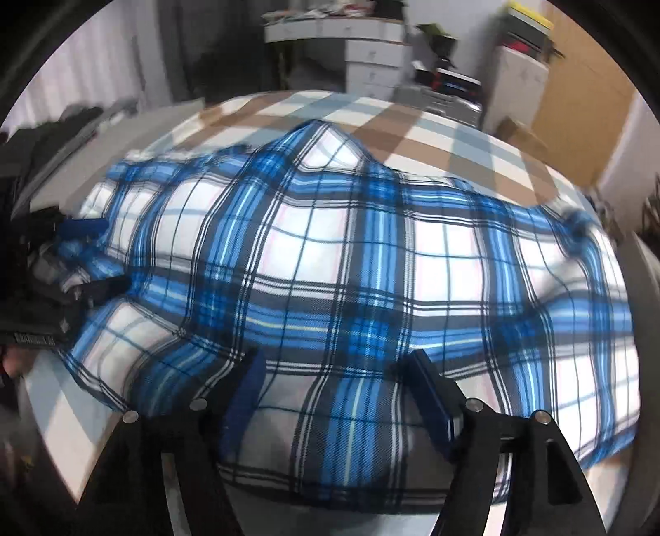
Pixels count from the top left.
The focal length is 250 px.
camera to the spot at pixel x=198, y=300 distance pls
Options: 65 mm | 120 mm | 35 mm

120 mm

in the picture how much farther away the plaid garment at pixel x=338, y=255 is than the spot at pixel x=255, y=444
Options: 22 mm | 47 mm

47 mm

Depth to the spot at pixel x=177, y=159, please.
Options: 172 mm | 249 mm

172 mm

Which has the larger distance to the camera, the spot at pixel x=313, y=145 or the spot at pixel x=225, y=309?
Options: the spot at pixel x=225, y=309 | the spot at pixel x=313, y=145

the spot at pixel x=313, y=145

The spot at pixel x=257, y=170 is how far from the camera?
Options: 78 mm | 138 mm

138 mm

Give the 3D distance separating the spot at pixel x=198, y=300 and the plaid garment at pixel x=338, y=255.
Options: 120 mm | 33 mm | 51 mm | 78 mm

78 mm

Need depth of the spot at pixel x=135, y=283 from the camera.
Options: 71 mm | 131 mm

131 mm

